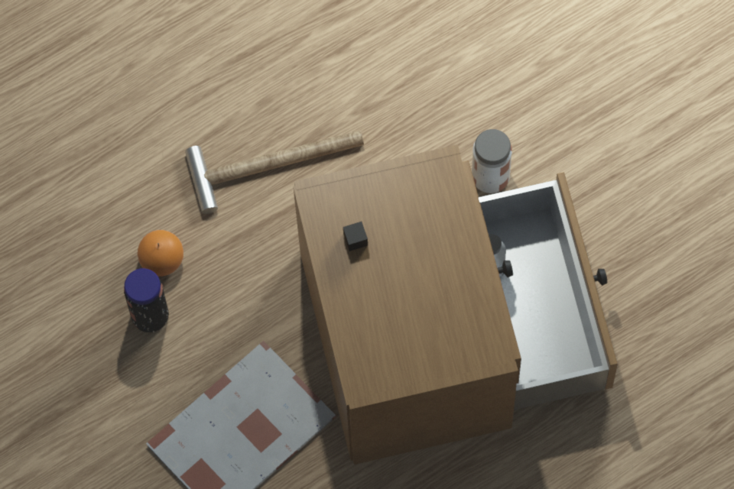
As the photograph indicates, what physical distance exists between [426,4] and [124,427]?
87.2 centimetres

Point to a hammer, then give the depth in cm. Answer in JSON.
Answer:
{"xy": [258, 164], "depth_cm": 478.2}

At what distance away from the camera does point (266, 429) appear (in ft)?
15.241

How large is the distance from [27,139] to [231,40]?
0.374m

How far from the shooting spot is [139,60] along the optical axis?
487.5 cm

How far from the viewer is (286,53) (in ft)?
15.994

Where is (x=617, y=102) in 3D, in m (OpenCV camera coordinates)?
(0.410, -0.233, 4.837)

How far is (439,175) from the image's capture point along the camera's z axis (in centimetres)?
447.5

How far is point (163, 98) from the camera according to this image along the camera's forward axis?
4.851m

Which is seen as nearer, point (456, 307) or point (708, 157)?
point (456, 307)

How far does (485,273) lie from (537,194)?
0.306 meters

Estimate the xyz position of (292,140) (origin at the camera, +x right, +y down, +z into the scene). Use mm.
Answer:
(-122, -169, 4822)

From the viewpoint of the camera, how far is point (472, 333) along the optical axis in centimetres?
438.8

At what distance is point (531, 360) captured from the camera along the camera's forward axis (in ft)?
15.317

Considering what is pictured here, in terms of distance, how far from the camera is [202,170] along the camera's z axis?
4780 millimetres

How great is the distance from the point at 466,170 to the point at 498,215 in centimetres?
25.5

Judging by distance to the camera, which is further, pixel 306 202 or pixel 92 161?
pixel 92 161

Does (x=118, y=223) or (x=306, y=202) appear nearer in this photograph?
(x=306, y=202)
